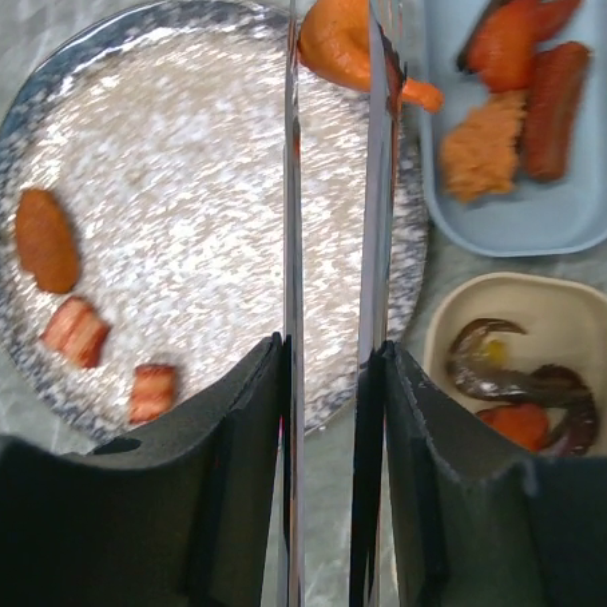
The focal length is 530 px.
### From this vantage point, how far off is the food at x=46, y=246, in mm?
310

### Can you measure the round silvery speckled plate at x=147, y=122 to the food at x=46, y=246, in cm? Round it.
10

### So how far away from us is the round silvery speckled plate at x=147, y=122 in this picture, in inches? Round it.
12

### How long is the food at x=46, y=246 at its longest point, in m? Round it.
0.06

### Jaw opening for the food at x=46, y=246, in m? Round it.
0.03

